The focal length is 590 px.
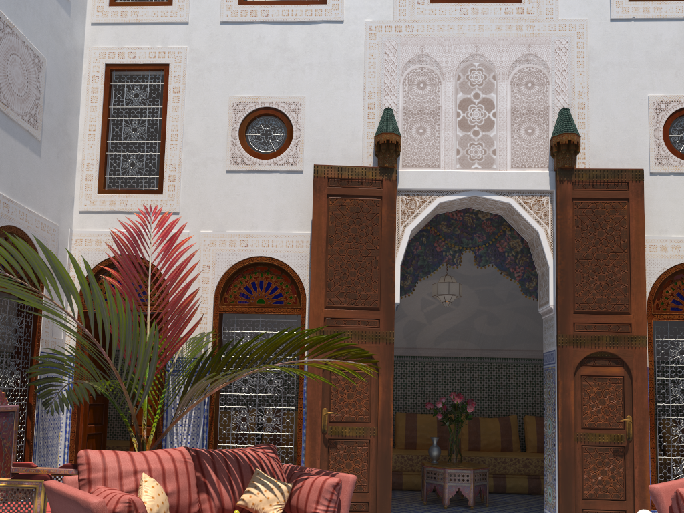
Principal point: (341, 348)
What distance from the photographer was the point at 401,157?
13.4 ft

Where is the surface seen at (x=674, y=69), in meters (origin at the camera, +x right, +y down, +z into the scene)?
(2.31, -1.94, 4.06)

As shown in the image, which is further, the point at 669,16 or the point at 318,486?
the point at 669,16

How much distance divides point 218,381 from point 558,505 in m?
2.36

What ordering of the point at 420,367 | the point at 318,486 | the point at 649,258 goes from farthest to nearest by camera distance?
the point at 420,367 > the point at 649,258 > the point at 318,486

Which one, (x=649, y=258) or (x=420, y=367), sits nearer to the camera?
(x=649, y=258)

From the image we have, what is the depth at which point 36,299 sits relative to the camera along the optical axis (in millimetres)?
2783

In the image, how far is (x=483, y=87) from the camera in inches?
162

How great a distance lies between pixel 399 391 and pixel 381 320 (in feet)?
7.98

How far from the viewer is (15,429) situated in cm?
337

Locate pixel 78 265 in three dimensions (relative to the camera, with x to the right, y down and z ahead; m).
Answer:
(-1.21, -0.38, 2.68)

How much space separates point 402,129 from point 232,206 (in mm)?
1309

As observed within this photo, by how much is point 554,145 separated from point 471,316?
2.53m

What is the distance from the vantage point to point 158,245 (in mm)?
3389

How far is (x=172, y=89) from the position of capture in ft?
13.8

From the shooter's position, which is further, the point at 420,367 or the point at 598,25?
the point at 420,367

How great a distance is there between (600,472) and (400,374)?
2733 millimetres

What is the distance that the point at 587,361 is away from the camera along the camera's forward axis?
12.7 feet

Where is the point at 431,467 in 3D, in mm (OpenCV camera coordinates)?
(724, 960, 4748)

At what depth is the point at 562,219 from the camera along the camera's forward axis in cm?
393

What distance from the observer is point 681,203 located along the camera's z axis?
13.0 feet

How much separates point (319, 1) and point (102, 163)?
6.42ft

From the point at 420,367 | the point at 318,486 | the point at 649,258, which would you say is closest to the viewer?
the point at 318,486
